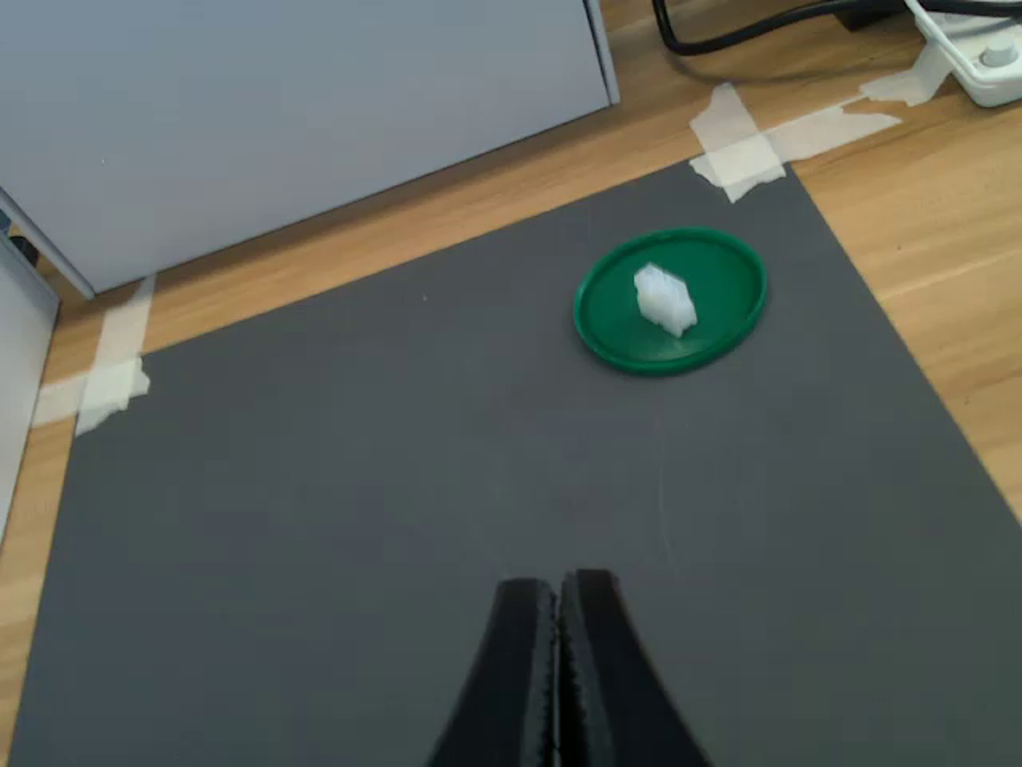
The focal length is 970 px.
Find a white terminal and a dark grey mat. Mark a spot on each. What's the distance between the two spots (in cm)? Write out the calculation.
White terminal: at (663, 299), depth ≈ 43.0 cm
Dark grey mat: at (320, 512), depth ≈ 43.4 cm
Offset in the image plane ≈ 18.0 cm
Depth offset = 43.4 - 43.0 = 0.4 cm
Total distance = √(offset in the image plane² + depth offset²) = √(18.0² + 0.4²) = 18.0 cm
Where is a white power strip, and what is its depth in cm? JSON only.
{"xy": [982, 55], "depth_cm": 47.3}
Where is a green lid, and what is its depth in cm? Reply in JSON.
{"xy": [727, 304], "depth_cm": 43.5}
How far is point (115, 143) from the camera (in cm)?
52.8
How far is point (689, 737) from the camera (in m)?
0.133
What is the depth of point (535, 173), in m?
0.546
